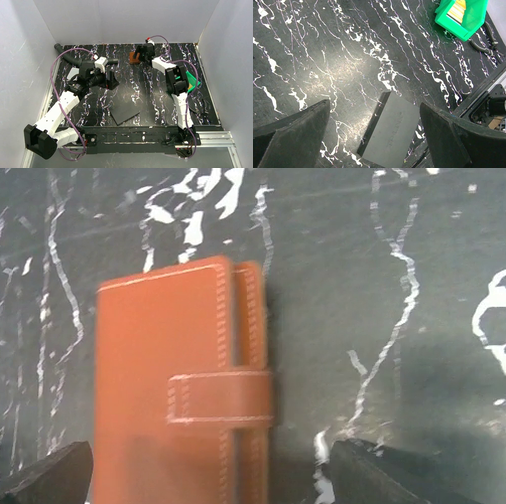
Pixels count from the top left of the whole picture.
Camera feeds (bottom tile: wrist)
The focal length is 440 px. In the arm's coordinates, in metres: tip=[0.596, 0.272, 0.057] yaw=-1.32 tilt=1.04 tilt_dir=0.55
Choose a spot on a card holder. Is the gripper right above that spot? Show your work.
Card holder: at (180, 395)
Spot straight below the gripper: (206, 445)
Offset right in the image: about -0.010 m
Offset up in the image: about 0.018 m
Image right, in the arm's axes = (cos(yaw), sin(yaw)) = (cos(-1.32), sin(-1.32)) = (0.248, -0.969)
Image up, in the arm's axes = (-sin(yaw), cos(yaw)) = (0.969, 0.248)
Move = offset right * image right + offset up * image up = -0.010 * (0.248, -0.969) + 0.018 * (0.969, 0.248) = (0.015, 0.014) m
New position = tip + move = (0.596, 0.272) + (0.015, 0.014) = (0.611, 0.286) m
Distance to move = sqrt(0.015^2 + 0.014^2) = 0.021 m
Lined up (within 0.02 m)? 0.021 >= 0.02, so no
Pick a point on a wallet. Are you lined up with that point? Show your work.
Wallet: at (163, 340)
Spot straight below the gripper: (206, 445)
Offset right in the image: about -0.018 m
Offset up in the image: about 0.041 m
Image right, in the arm's axes = (cos(yaw), sin(yaw)) = (cos(-1.32), sin(-1.32)) = (0.248, -0.969)
Image up, in the arm's axes = (-sin(yaw), cos(yaw)) = (0.969, 0.248)
Move = offset right * image right + offset up * image up = -0.018 * (0.248, -0.969) + 0.041 * (0.969, 0.248) = (0.035, 0.028) m
New position = tip + move = (0.596, 0.272) + (0.035, 0.028) = (0.631, 0.300) m
Distance to move = sqrt(0.035^2 + 0.028^2) = 0.045 m
Lined up (within 0.02 m)? 0.045 >= 0.02, so no
